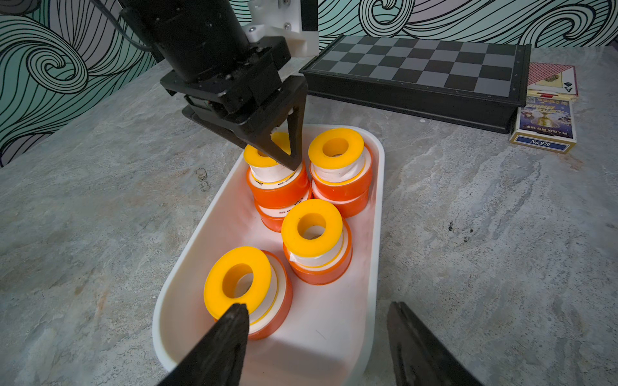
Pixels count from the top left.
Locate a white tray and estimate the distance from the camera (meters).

[377, 214], 0.180 m

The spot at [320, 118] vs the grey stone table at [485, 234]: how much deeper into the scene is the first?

0.162 m.

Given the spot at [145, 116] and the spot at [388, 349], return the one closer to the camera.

The spot at [388, 349].

